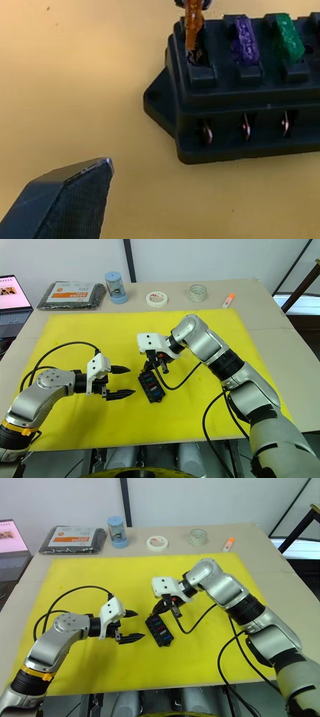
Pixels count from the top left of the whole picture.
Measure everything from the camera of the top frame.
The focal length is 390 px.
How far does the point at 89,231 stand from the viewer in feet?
0.285

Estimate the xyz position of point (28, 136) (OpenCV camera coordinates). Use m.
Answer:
(-0.047, 0.007, 0.147)

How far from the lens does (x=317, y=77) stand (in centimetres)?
12.2

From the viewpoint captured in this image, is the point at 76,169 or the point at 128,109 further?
the point at 128,109

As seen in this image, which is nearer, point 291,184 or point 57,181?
point 57,181

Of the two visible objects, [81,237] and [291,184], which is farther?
[291,184]

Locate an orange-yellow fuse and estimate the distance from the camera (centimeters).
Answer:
(194, 11), 11.5 centimeters

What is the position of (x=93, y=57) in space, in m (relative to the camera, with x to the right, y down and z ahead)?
(-0.028, -0.027, 0.170)

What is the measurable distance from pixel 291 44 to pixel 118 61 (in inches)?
2.97

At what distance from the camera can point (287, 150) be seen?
0.131 metres

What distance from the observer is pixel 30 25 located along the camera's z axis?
0.183 meters

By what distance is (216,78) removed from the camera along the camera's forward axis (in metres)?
0.119

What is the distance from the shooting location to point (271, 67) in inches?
4.93

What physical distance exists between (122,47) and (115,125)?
4.1 cm

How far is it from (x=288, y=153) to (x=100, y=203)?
0.238ft

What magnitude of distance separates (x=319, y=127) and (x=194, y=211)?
54 mm

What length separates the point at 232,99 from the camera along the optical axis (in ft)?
0.396

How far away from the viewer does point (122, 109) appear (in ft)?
0.507
